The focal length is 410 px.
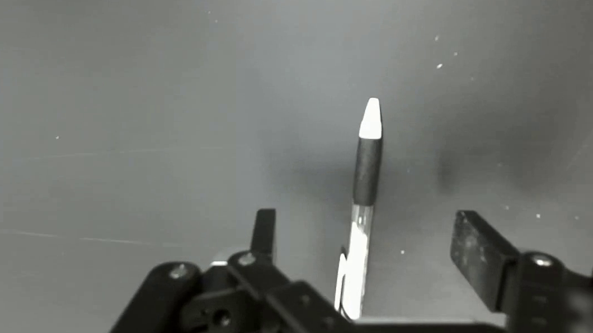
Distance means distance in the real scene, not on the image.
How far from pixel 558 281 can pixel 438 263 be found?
0.352 feet

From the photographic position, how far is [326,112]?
0.716ft

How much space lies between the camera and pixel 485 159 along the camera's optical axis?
20.0 cm

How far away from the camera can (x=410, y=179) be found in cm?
21.1

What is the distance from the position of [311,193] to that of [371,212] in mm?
34

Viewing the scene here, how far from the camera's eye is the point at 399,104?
20.8cm

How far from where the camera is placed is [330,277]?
23.1cm

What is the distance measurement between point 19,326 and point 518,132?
359 millimetres

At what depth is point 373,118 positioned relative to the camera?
212mm

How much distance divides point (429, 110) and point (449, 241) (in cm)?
6.8

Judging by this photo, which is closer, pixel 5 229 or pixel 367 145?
pixel 367 145

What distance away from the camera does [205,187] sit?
0.245 m

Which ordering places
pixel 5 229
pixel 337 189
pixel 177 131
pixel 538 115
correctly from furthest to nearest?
pixel 5 229
pixel 177 131
pixel 337 189
pixel 538 115

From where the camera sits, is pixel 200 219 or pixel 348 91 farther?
pixel 200 219

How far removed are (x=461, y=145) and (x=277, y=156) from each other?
0.313 ft

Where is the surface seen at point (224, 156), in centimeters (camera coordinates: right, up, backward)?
(-4.2, 0.6, -23.8)

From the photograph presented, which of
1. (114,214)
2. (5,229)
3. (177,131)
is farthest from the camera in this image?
(5,229)

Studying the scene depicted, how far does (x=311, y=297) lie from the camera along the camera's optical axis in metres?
0.094

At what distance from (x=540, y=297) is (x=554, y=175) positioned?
12.0 centimetres

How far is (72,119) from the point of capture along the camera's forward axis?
0.264m

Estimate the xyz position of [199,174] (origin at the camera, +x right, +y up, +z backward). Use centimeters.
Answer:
(-5.8, -0.5, -24.4)

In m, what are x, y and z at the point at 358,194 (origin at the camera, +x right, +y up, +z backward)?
(0.033, -0.015, -0.219)

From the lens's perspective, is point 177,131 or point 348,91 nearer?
point 348,91
